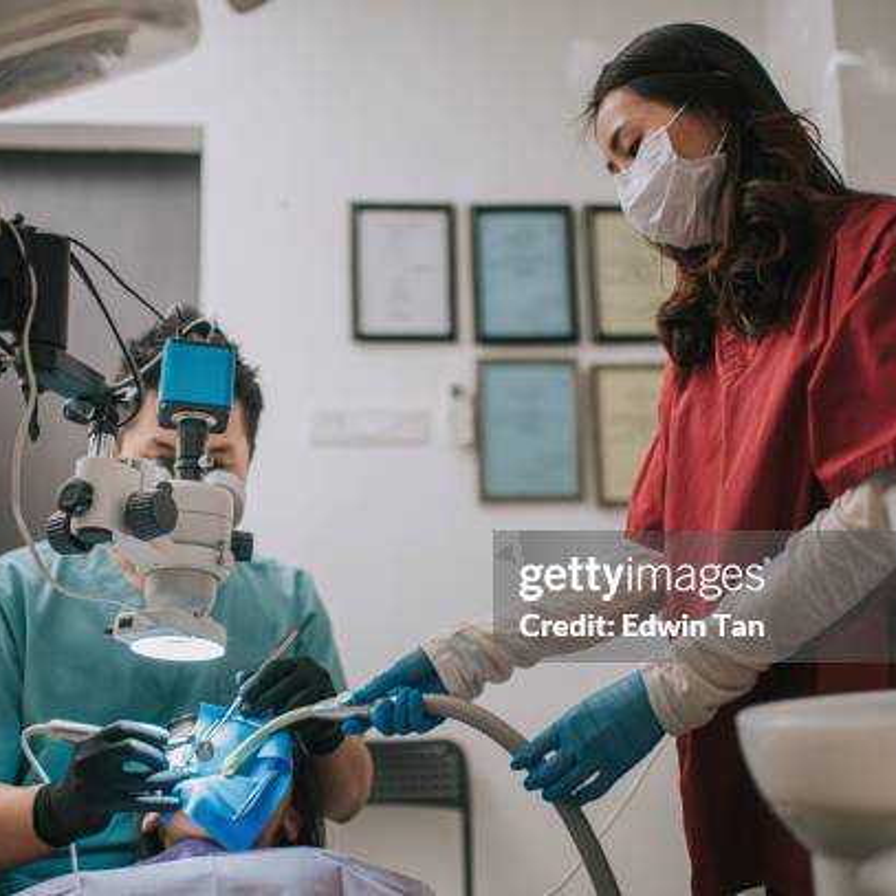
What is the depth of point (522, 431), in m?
2.50
